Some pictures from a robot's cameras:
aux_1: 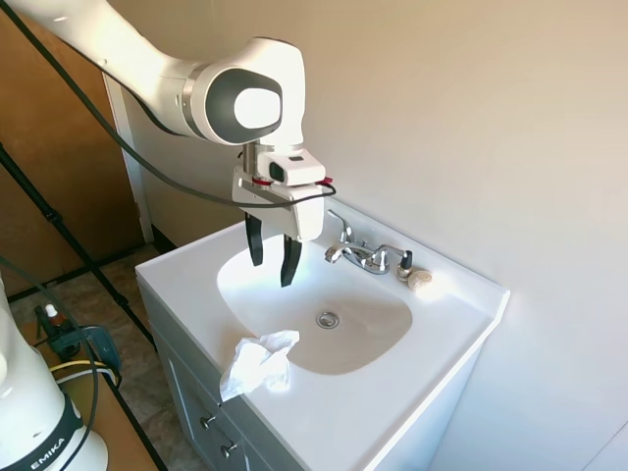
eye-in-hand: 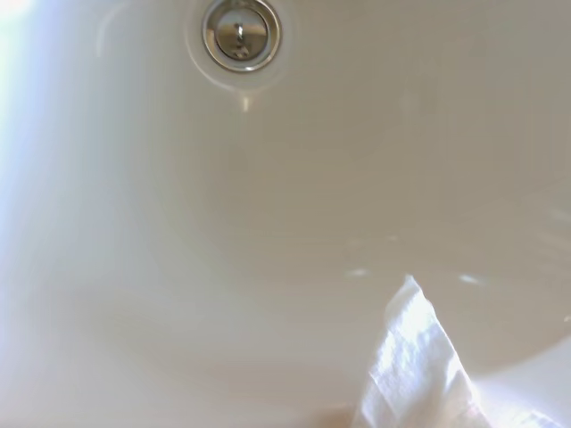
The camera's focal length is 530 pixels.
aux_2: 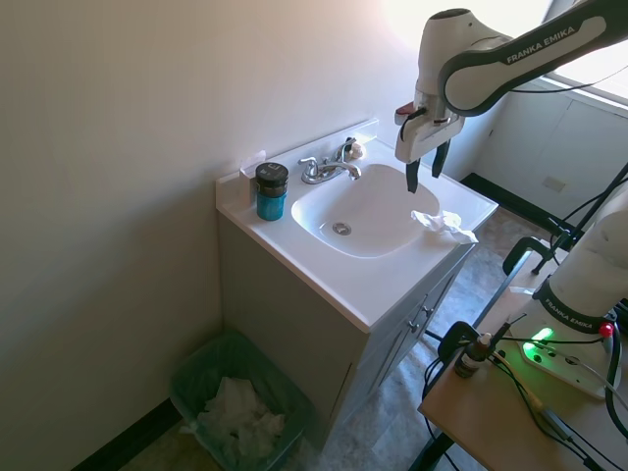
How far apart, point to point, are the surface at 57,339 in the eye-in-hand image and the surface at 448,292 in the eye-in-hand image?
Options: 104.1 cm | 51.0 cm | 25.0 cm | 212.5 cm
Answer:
25.0 cm
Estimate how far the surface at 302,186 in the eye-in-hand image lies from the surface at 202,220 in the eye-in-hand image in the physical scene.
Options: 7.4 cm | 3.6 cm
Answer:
7.4 cm
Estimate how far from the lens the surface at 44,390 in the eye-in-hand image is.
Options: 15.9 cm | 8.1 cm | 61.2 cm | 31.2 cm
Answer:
31.2 cm
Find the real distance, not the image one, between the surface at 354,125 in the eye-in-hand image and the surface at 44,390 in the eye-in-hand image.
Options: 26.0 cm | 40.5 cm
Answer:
26.0 cm
